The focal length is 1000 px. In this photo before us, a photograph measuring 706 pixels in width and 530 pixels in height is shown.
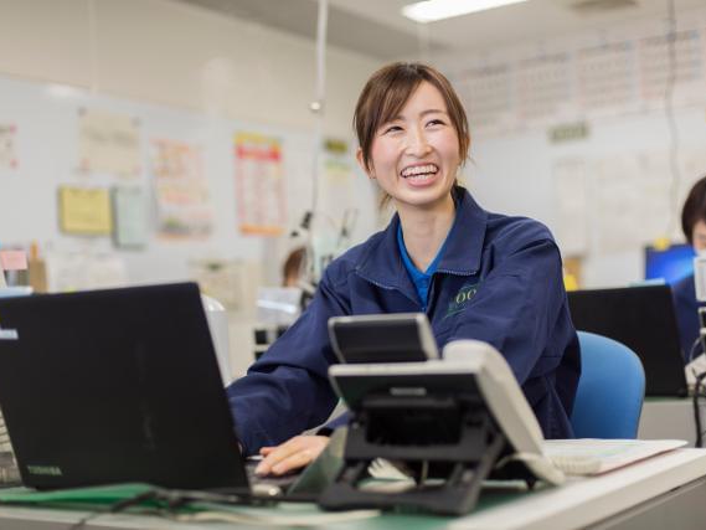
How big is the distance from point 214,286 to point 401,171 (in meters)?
2.55

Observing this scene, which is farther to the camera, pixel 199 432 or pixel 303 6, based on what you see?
pixel 303 6

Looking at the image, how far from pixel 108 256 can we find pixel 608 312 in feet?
6.61

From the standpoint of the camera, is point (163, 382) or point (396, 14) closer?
point (163, 382)

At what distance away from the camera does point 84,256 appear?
3.68 m

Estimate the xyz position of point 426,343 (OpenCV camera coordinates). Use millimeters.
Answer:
(73, 78, 1001)

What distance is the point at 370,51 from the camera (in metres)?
4.84

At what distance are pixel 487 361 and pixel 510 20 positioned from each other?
360 cm

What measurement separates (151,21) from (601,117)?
6.62ft

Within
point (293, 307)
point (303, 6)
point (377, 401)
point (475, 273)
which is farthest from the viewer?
point (303, 6)

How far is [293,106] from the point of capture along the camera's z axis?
181 inches

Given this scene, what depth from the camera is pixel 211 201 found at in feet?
13.8

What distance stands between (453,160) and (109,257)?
2282 mm

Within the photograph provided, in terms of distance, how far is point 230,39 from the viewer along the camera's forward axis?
14.1 feet

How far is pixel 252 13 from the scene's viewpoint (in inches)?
168

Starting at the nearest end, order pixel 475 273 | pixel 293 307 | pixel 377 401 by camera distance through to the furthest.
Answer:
pixel 377 401 → pixel 475 273 → pixel 293 307

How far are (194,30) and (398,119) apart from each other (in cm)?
264

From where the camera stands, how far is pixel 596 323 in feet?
8.14

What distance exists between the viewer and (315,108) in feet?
10.7

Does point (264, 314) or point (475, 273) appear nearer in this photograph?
point (475, 273)

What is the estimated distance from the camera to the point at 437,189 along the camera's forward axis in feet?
5.69

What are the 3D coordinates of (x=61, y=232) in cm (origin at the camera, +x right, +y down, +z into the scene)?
(-105, -12, 362)

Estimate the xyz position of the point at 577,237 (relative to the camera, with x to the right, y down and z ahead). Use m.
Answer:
(1.03, -0.13, 4.61)
